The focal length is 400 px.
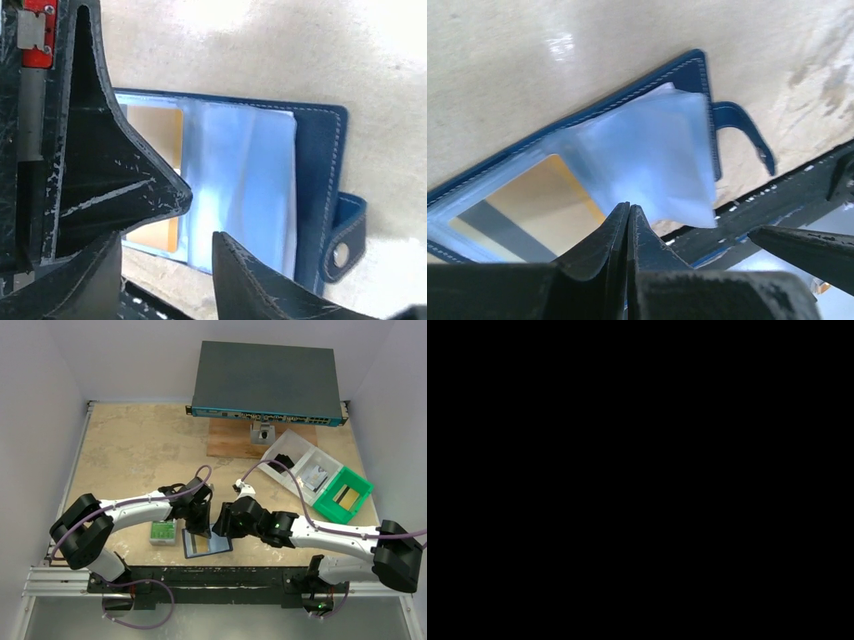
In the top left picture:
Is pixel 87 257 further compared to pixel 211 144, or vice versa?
pixel 211 144

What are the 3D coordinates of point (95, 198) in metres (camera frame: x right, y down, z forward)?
(-0.046, 0.015, 0.153)

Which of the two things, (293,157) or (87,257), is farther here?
(293,157)

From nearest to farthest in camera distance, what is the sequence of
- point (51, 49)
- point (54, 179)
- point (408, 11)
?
point (51, 49)
point (54, 179)
point (408, 11)

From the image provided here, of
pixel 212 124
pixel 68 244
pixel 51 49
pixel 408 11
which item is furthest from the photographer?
pixel 212 124

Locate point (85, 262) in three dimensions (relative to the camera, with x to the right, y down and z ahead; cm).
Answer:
(-3.4, 2.7, 10.2)

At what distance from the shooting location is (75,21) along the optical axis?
10.9 centimetres

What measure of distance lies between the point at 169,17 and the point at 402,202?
0.490ft

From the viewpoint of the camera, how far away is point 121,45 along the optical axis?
241mm

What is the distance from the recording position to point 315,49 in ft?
0.632

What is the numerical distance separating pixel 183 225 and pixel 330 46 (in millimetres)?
120

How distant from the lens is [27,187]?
0.126 m

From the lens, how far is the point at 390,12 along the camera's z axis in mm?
177

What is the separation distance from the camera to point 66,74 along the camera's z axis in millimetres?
114

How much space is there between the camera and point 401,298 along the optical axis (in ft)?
0.633

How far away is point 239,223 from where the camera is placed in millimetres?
211

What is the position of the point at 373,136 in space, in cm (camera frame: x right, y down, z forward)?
(7.0, -1.0, 18.8)

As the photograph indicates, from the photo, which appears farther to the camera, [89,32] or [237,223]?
[237,223]

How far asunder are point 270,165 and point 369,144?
0.145 feet

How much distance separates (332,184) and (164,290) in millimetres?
132

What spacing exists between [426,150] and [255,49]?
8.9 centimetres

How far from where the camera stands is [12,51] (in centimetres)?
9.5
